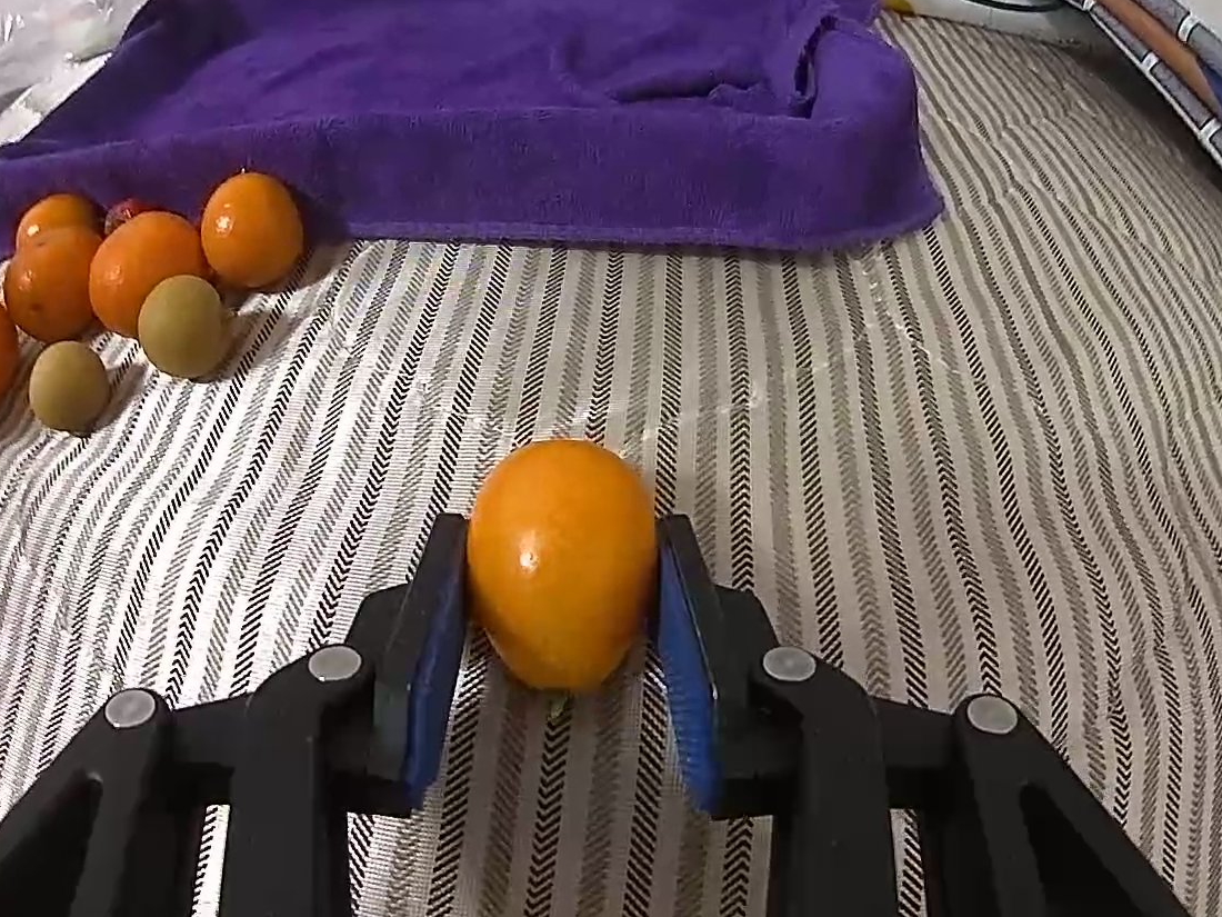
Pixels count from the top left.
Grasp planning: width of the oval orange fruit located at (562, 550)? Around 29 mm across.
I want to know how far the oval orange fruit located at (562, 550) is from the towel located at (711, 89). Somewhere around 187 mm.
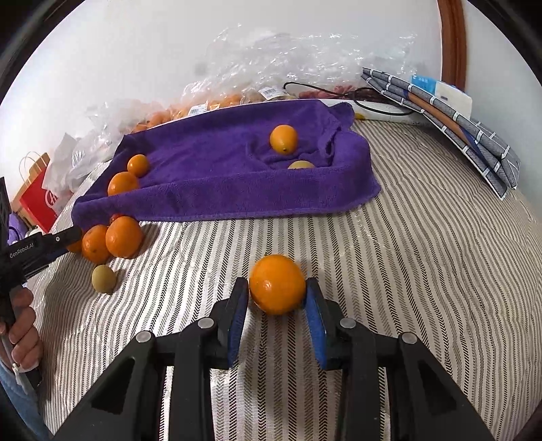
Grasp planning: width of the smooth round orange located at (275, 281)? Around 30 mm across.
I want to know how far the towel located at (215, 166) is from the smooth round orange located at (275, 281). Somewhere around 175 mm.
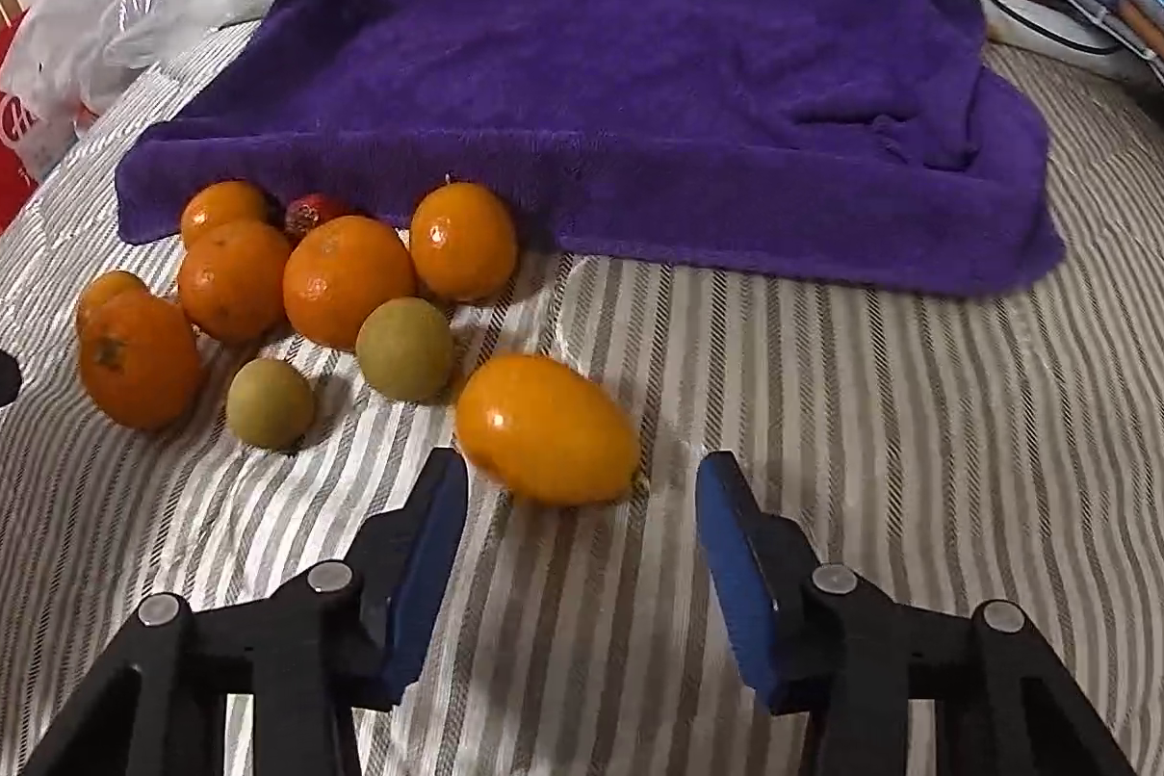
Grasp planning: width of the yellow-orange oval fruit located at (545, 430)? Around 30 mm across.
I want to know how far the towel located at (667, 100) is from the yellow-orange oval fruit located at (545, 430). Somewhere around 155 mm.
